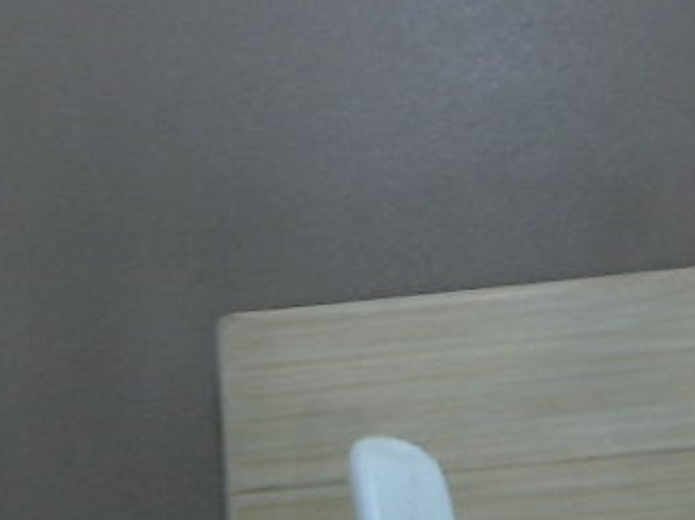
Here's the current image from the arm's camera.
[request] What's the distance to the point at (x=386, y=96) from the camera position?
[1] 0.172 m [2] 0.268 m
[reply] 2
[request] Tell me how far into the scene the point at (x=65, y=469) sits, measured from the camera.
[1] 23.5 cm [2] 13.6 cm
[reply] 1
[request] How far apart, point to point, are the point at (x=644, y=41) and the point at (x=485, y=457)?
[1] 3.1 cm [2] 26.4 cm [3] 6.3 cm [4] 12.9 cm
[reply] 4
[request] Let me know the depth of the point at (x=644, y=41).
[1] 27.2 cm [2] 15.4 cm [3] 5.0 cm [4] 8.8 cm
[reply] 1
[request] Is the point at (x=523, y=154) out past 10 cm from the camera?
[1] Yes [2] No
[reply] 1
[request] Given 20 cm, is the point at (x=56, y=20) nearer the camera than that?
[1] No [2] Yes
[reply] 1
